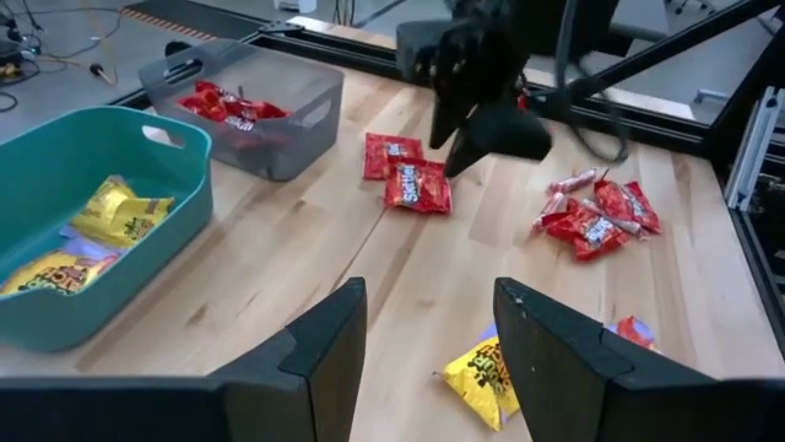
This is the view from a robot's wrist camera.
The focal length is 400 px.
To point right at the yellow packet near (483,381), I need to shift five centimetres right and thirteen centimetres down.
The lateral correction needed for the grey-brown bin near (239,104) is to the left.
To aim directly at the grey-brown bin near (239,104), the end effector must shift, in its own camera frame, up.
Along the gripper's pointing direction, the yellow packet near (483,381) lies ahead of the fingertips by eleven centimetres.
